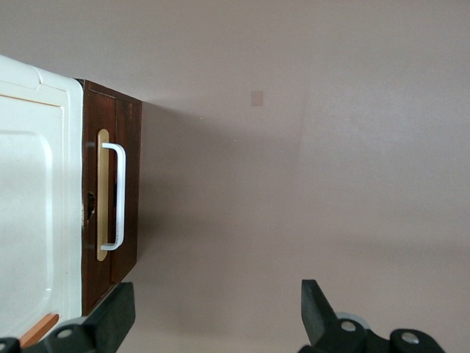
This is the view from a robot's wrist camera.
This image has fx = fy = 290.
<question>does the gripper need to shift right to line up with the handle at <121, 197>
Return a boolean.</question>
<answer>false</answer>
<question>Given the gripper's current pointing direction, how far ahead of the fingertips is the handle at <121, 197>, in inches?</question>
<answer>11.2 in</answer>
